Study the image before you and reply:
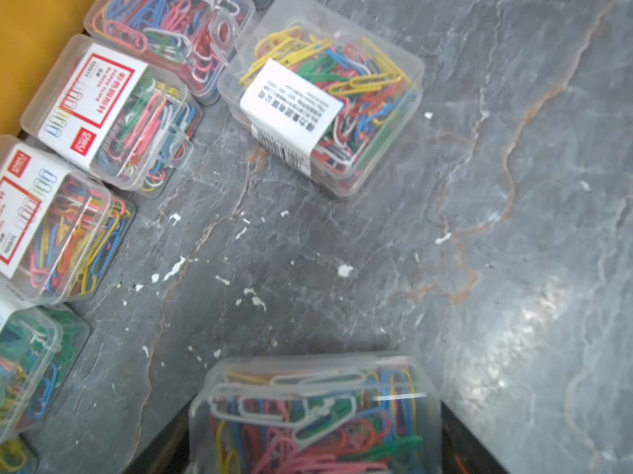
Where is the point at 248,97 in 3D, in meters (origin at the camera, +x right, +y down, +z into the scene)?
(-0.026, -0.050, 0.109)

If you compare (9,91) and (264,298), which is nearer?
(264,298)

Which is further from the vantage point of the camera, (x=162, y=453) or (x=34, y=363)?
(x=34, y=363)

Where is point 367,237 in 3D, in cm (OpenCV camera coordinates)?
(2.1, 0.0, 11.6)

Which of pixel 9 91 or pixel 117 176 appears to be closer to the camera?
pixel 117 176

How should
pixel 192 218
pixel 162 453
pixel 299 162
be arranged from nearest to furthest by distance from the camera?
1. pixel 162 453
2. pixel 299 162
3. pixel 192 218

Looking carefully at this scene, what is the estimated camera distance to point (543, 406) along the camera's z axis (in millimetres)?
94

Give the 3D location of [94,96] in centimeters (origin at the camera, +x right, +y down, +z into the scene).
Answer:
(-9.7, -5.7, 12.5)

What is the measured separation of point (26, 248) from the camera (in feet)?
0.385

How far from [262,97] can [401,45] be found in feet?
0.227

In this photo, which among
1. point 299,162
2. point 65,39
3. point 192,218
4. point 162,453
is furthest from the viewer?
point 65,39

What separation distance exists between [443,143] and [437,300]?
0.196 feet

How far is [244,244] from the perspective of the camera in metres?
0.126

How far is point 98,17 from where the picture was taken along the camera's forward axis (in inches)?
5.37

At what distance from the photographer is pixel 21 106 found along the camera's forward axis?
15.4 cm

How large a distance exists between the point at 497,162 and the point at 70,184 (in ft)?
0.572

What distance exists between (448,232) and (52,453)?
0.194 meters

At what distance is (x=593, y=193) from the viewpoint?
103 millimetres

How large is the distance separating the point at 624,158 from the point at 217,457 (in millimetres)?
160

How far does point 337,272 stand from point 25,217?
0.133 m

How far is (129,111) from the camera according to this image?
12.2 cm

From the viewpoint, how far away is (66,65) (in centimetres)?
13.4

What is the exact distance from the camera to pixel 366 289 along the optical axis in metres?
0.112
